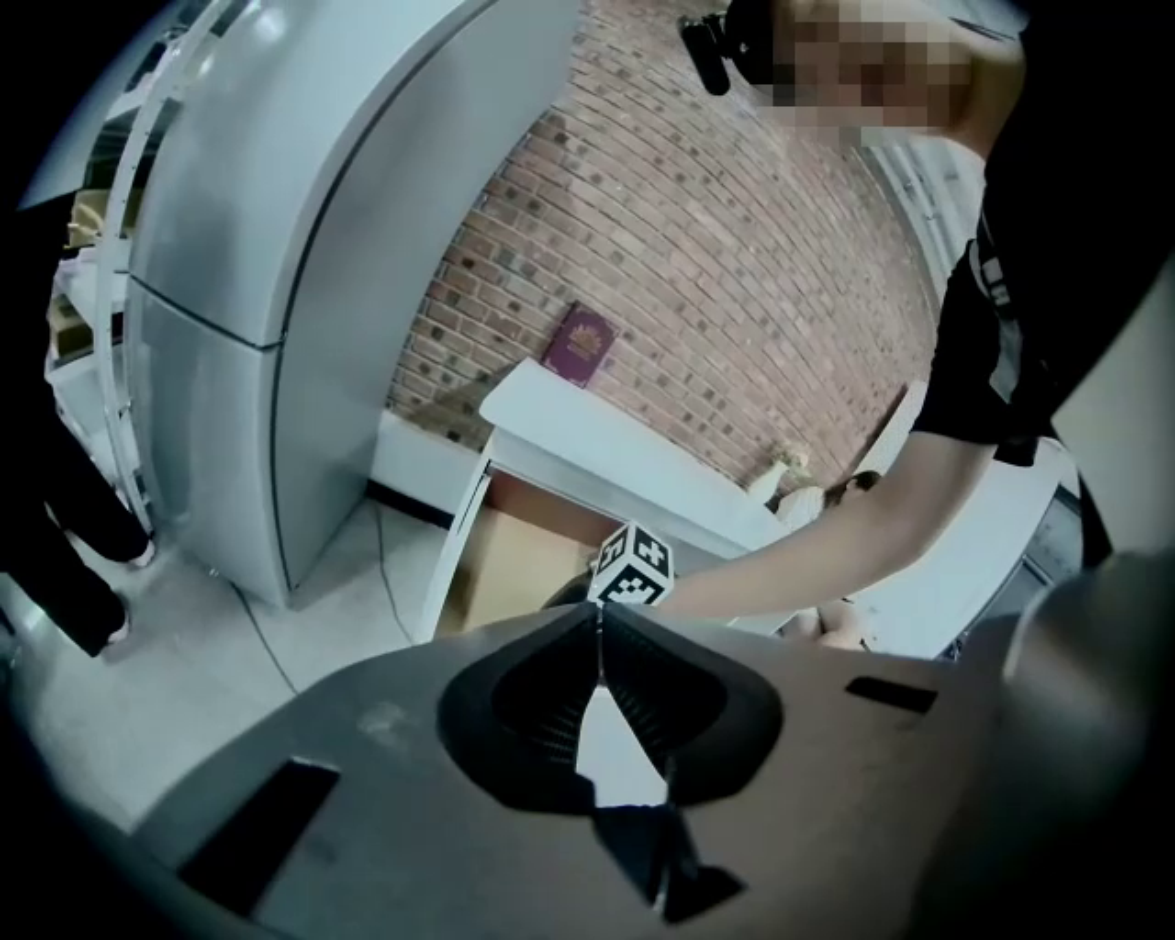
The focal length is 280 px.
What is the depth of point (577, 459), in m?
0.378
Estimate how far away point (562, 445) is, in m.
0.386
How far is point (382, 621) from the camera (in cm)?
64.2
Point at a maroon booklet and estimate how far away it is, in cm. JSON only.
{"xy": [584, 342], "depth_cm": 81.2}
